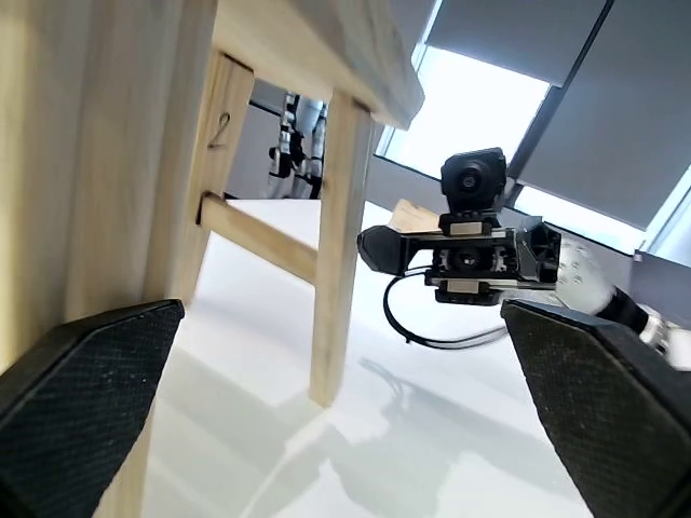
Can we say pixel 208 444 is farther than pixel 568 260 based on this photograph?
No

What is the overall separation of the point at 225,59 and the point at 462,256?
0.206 m

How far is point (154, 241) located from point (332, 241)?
0.355 ft

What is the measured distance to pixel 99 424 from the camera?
63 millimetres

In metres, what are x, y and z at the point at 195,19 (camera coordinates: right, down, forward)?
(-0.034, -0.060, 0.075)

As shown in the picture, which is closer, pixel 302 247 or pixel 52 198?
pixel 52 198

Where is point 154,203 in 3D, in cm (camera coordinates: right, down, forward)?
(-4.8, -2.0, 8.2)

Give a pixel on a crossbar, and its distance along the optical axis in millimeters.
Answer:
(263, 232), 234 millimeters

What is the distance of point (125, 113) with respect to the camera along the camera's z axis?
0.065 meters

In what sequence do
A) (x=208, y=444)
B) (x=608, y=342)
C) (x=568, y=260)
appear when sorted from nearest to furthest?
(x=608, y=342)
(x=208, y=444)
(x=568, y=260)

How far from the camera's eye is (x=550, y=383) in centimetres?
7.5

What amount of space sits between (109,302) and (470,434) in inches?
12.42

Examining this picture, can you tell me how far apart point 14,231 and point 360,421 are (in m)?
0.259

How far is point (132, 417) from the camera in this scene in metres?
0.073

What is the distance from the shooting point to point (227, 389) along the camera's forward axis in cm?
25.7

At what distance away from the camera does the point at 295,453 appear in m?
0.228

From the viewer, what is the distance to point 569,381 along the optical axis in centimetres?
6.9

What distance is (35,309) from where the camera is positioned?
7.0 centimetres
